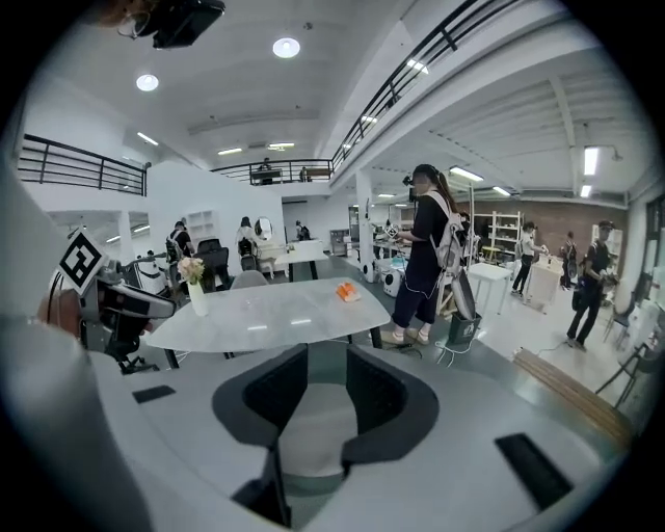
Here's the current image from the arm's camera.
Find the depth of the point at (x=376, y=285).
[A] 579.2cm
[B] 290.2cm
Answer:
B
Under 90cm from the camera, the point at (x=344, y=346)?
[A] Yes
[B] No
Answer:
B
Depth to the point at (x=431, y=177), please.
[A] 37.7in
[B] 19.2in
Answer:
A
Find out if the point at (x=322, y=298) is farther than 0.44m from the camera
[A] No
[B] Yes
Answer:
B
